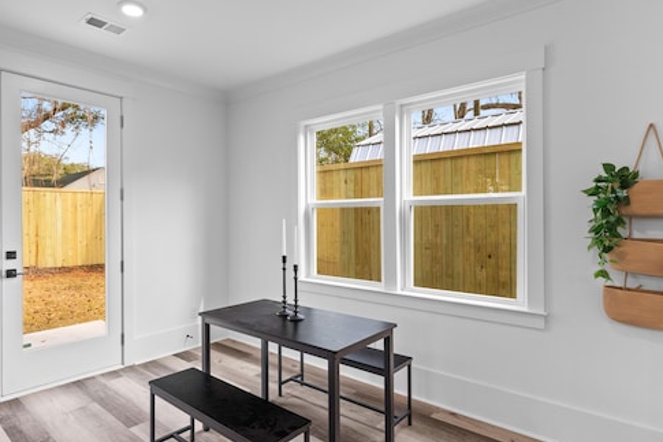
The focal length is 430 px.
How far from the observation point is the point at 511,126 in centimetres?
283

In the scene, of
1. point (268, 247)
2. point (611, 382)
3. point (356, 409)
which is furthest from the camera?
point (268, 247)

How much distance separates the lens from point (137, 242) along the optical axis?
3.58m

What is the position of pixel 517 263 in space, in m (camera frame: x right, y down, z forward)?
(1.14, 0.26, 2.80)

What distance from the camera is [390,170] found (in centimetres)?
323

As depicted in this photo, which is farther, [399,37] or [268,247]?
[268,247]

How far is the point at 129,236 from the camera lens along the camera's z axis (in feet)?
11.5

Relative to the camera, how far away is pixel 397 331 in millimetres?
3168

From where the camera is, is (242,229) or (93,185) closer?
(93,185)

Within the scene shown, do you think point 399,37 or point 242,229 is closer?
point 399,37

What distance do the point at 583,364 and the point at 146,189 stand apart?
3.37 metres

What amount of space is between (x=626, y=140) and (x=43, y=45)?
369 cm

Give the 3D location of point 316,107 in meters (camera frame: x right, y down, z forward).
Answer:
(-0.14, -0.95, 3.61)

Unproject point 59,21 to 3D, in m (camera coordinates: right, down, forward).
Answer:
(-1.77, -1.30, 2.67)

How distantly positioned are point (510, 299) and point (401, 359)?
79 cm

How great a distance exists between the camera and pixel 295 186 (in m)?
3.79

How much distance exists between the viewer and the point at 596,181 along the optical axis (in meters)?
2.32

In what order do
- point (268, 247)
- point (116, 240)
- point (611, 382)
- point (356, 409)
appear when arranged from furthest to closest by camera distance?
point (268, 247) > point (116, 240) > point (356, 409) > point (611, 382)

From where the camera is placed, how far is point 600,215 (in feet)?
7.49

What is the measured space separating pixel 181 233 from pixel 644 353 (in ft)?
11.3

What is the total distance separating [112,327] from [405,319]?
7.70ft

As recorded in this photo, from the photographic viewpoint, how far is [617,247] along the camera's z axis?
230 cm

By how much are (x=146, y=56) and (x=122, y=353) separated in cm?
244
